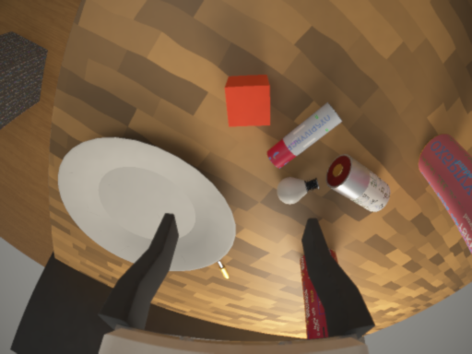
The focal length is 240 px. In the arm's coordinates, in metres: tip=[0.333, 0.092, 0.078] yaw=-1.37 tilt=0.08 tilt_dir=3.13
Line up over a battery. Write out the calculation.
Battery: at (303, 135)
Spot straight below the gripper: (244, 152)
Error right in the picture ≈ 0.045 m
Error up in the picture ≈ 0.030 m
Picture right, in the arm's axes = (cos(yaw), sin(yaw)) = (cos(-1.37), sin(-1.37)) = (0.199, -0.980)
Picture up, in the arm's axes = (-sin(yaw), cos(yaw)) = (0.980, 0.199)
Move = error right × picture right + error up × picture up = 0.045 × (0.199, -0.980) + 0.030 × (0.980, 0.199) = (0.038, -0.038) m
Goal = tip + move = (0.333, 0.092) + (0.038, -0.038) = (0.371, 0.054) m
Distance to move = √(0.038² + (-0.038)²) = 0.054 m
Lined up before the move (within 0.02 m)? 0.054 ≥ 0.02, so no
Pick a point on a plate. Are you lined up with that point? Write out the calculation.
Plate: at (137, 198)
Spot straight below the gripper: (244, 152)
Error right in the picture ≈ -0.116 m
Error up in the picture ≈ -0.062 m
Picture right, in the arm's axes = (cos(yaw), sin(yaw)) = (cos(-1.37), sin(-1.37)) = (0.199, -0.980)
Picture up, in the arm's axes = (-sin(yaw), cos(yaw)) = (0.980, 0.199)
Move = error right × picture right + error up × picture up = -0.116 × (0.199, -0.980) + (-0.062) × (0.980, 0.199) = (-0.084, 0.101) m
Goal = tip + move = (0.333, 0.092) + (-0.084, 0.101) = (0.249, 0.193) m
Distance to move = √((-0.084)² + 0.101²) = 0.131 m
Lined up (within 0.02 m)? 0.131 ≥ 0.02, so no
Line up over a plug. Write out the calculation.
Plug: at (223, 269)
Spot straight below the gripper: (244, 152)
Error right in the picture ≈ -0.023 m
Error up in the picture ≈ -0.194 m
Picture right, in the arm's axes = (cos(yaw), sin(yaw)) = (cos(-1.37), sin(-1.37)) = (0.199, -0.980)
Picture up, in the arm's axes = (-sin(yaw), cos(yaw)) = (0.980, 0.199)
Move = error right × picture right + error up × picture up = -0.023 × (0.199, -0.980) + (-0.194) × (0.980, 0.199) = (-0.195, -0.016) m
Goal = tip + move = (0.333, 0.092) + (-0.195, -0.016) = (0.138, 0.076) m
Distance to move = √((-0.195)² + (-0.016)²) = 0.196 m
Lined up before the move (within 0.02 m)? 0.196 ≥ 0.02, so no
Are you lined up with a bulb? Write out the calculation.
Bulb: at (295, 189)
Spot straight below the gripper: (244, 152)
Error right in the picture ≈ 0.046 m
Error up in the picture ≈ -0.022 m
Picture right, in the arm's axes = (cos(yaw), sin(yaw)) = (cos(-1.37), sin(-1.37)) = (0.199, -0.980)
Picture up, in the arm's axes = (-sin(yaw), cos(yaw)) = (0.980, 0.199)
Move = error right × picture right + error up × picture up = 0.046 × (0.199, -0.980) + (-0.022) × (0.980, 0.199) = (-0.012, -0.049) m
Goal = tip + move = (0.333, 0.092) + (-0.012, -0.049) = (0.321, 0.043) m
Distance to move = √((-0.012)² + (-0.049)²) = 0.050 m
Lined up (within 0.02 m)? 0.050 ≥ 0.02, so no
